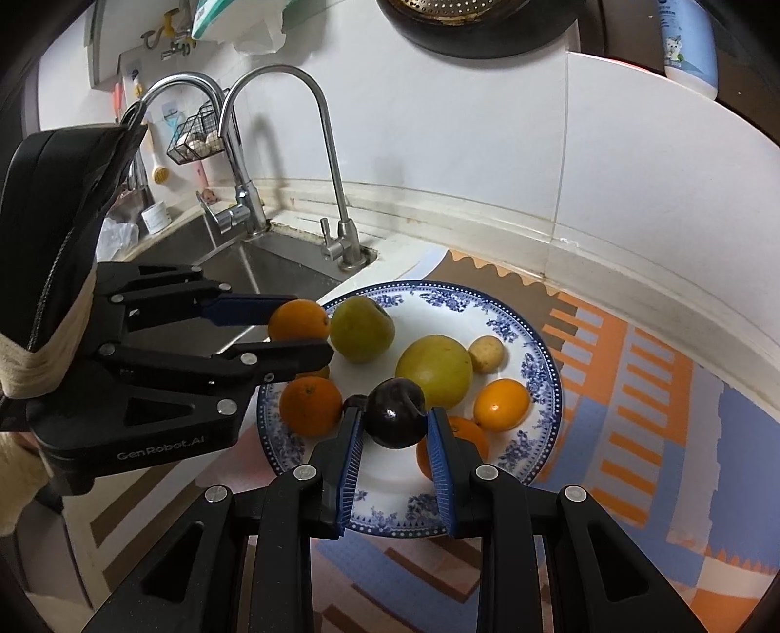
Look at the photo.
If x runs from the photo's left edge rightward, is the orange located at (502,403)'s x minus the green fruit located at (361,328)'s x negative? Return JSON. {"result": "no"}
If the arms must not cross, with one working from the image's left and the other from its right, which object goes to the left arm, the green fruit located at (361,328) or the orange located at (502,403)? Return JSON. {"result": "the green fruit"}
